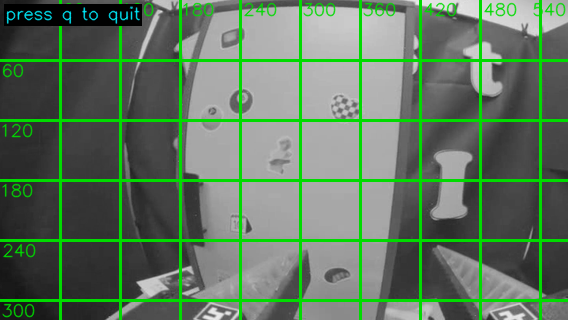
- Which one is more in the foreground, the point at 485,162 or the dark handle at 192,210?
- the dark handle at 192,210
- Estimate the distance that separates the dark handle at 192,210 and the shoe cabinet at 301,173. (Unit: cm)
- 21.4 cm
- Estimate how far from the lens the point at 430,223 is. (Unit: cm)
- 100.5 cm
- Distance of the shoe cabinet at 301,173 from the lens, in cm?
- 40.6 cm
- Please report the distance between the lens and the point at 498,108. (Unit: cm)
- 83.4 cm
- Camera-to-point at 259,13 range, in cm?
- 39.6 cm
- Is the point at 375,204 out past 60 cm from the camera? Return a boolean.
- false
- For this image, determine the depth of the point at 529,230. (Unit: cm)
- 78.7 cm
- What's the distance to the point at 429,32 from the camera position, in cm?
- 94.6 cm
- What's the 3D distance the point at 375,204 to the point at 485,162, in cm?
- 87.4 cm
